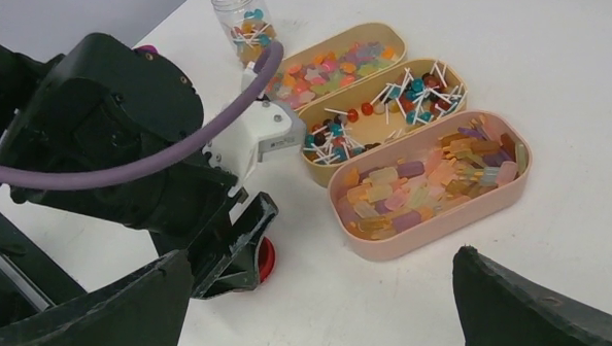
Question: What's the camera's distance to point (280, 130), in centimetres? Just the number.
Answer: 32.1

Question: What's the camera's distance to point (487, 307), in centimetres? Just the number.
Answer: 11.3

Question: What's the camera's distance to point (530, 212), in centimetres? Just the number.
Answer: 40.6

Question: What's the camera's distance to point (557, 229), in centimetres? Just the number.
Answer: 38.9

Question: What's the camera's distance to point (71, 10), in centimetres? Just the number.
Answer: 76.1

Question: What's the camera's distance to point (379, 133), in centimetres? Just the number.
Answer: 51.1

